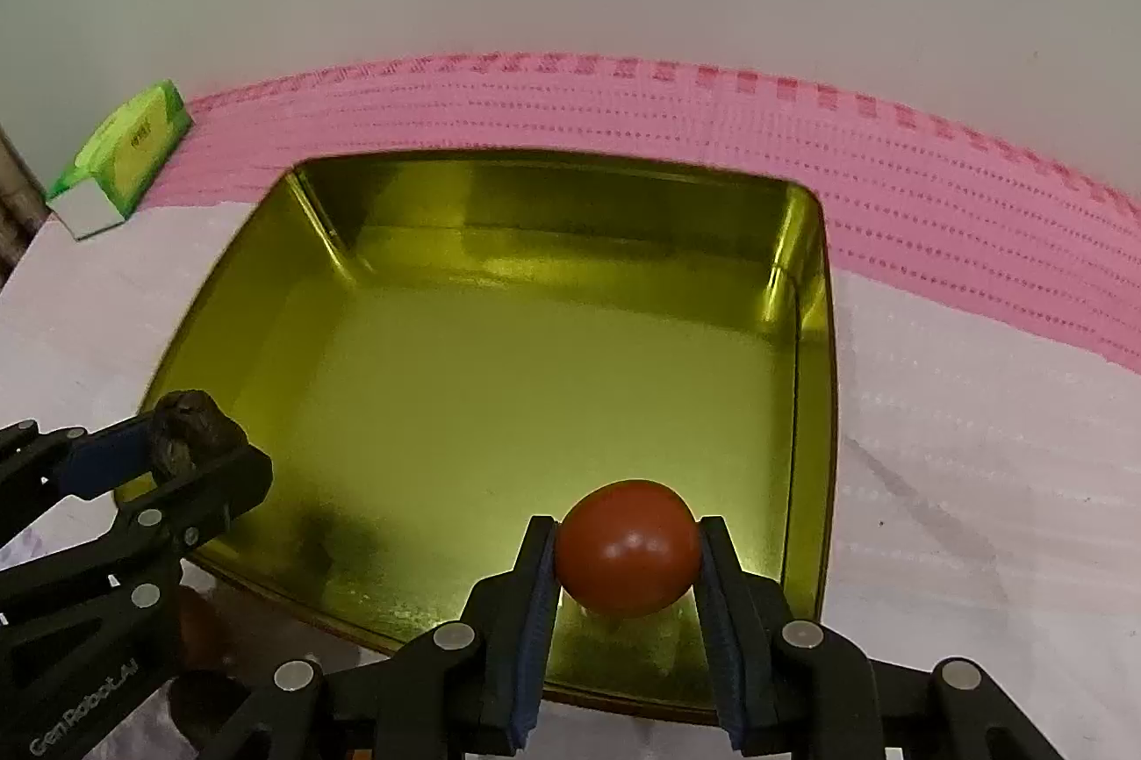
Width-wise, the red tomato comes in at 2.9 cm.
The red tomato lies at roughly 10.0 cm from the camera.
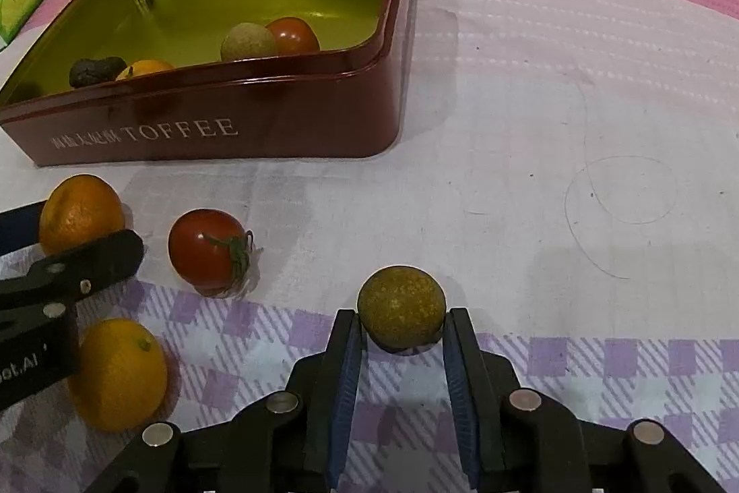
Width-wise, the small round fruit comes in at 2.6 cm.
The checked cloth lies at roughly 10.7 cm from the camera.
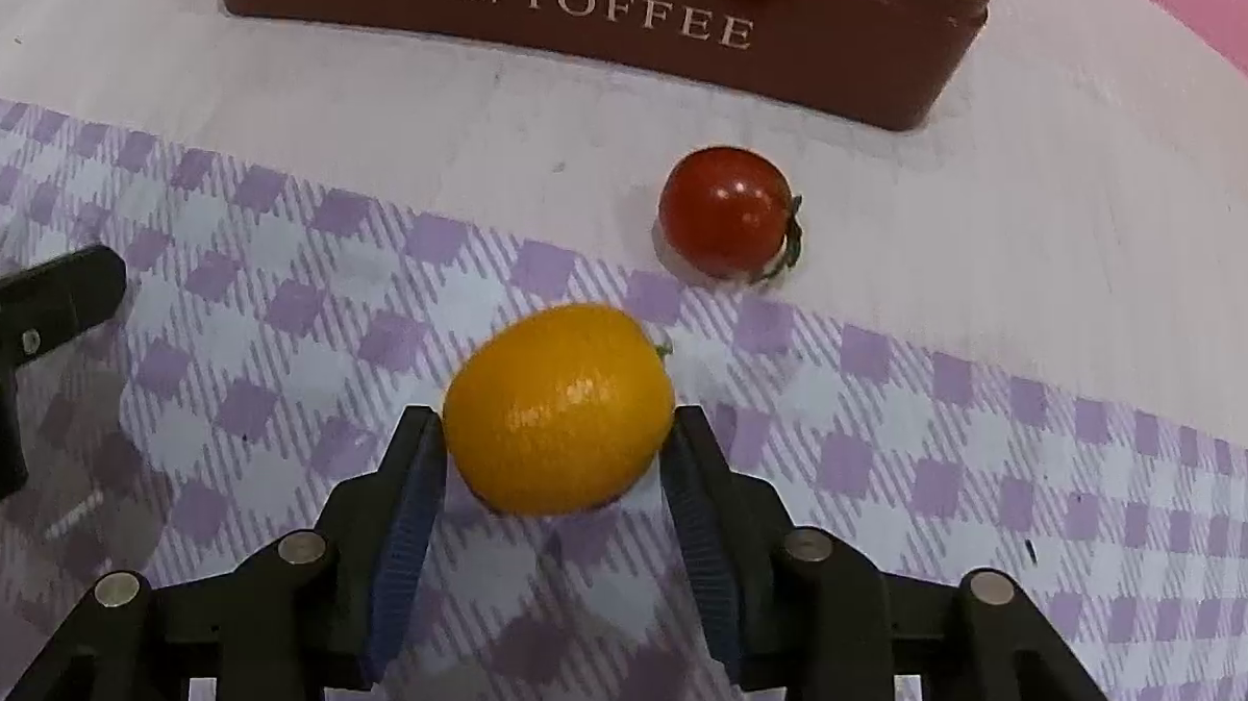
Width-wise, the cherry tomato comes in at 3.0 cm.
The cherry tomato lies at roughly 12.5 cm from the camera.
